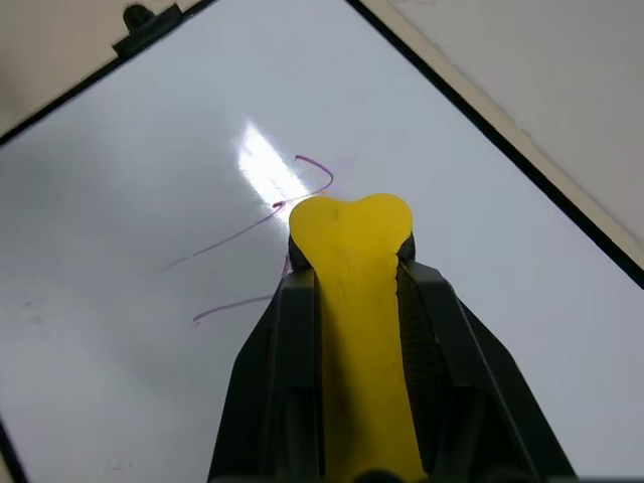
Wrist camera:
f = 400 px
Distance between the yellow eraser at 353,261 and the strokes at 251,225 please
6.4 centimetres
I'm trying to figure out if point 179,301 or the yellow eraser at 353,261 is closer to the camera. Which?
the yellow eraser at 353,261
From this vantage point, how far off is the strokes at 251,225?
15.1 centimetres
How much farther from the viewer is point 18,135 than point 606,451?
3.4 centimetres
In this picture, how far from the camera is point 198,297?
14.6 centimetres
